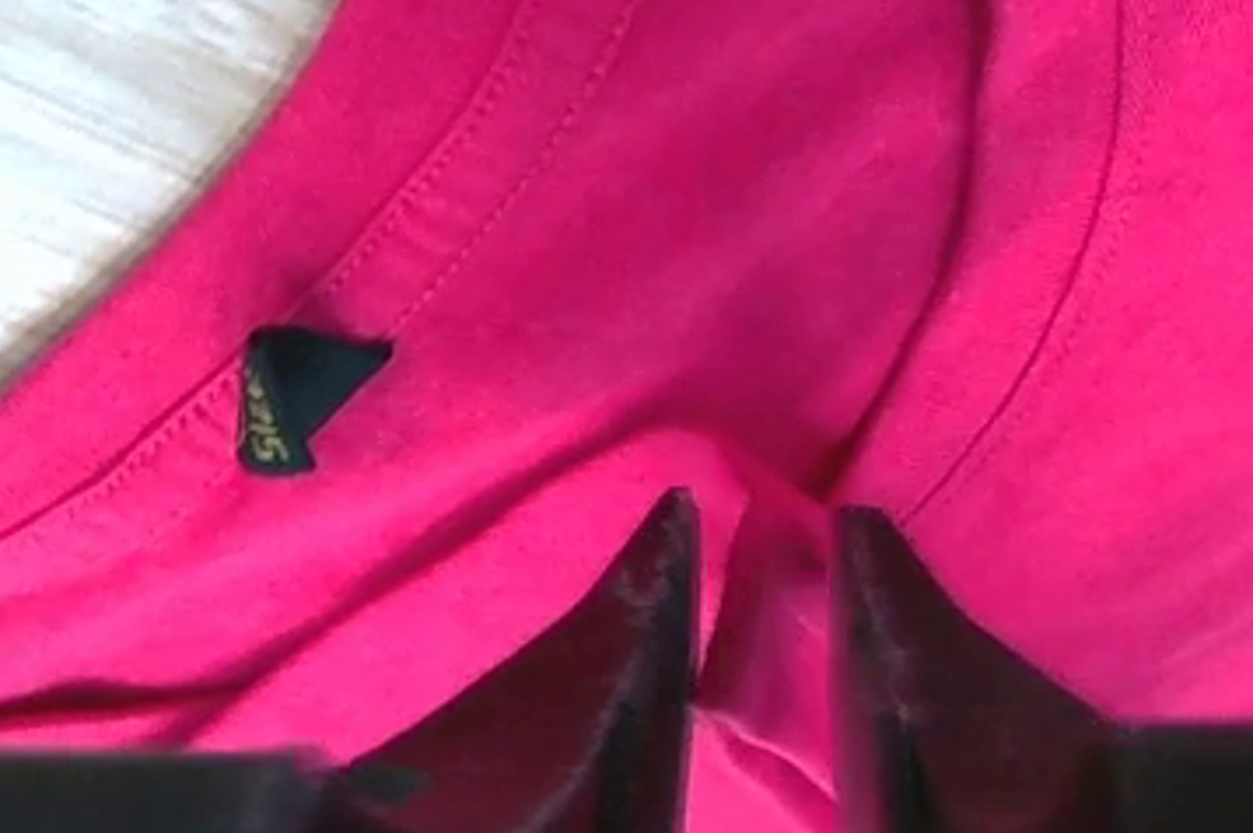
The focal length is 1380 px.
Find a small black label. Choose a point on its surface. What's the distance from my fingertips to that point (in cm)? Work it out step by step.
Where the fingertips would meet: pixel (770, 523), depth ≈ 14.9 cm
Small black label: pixel (302, 372), depth ≈ 13.1 cm
Forward = object depth - fingertip depth = 13.1 - 14.9 = -1.8 cm
Right of the fingertips ≈ -4.4 cm
Down from the fingertips ≈ -1.6 cm
Total distance = √(forward² + right² + down²) = √((-1.8)² + (-4.4)² + (-1.6)²) = 5.0 cm
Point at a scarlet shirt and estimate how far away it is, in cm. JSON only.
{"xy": [1167, 50], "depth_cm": 13.6}
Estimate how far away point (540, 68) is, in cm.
11.9
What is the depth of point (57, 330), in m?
0.132
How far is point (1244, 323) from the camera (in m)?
0.173
